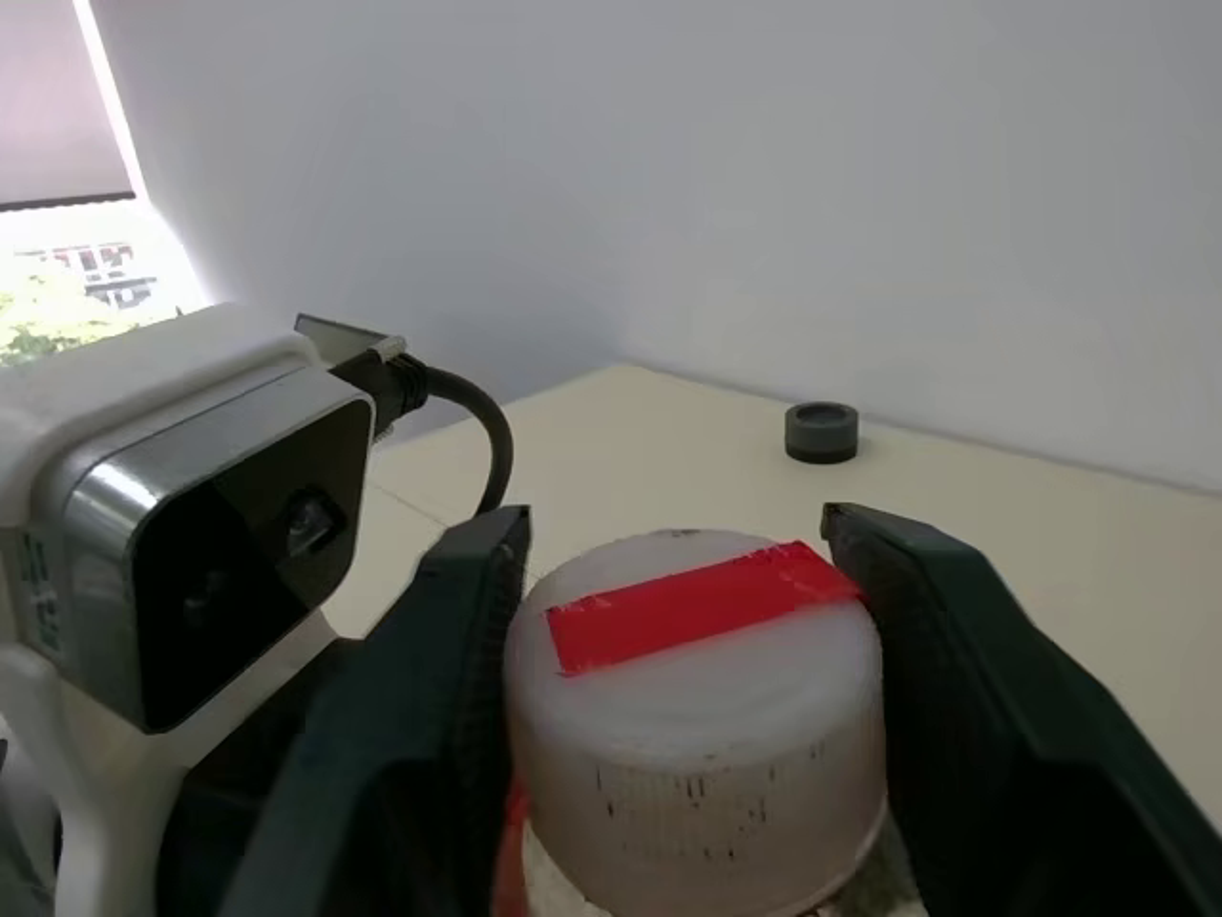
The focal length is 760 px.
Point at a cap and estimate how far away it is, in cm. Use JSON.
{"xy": [697, 734], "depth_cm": 6.8}
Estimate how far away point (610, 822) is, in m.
0.071
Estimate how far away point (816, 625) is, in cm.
7.7
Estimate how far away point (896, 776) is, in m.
0.077
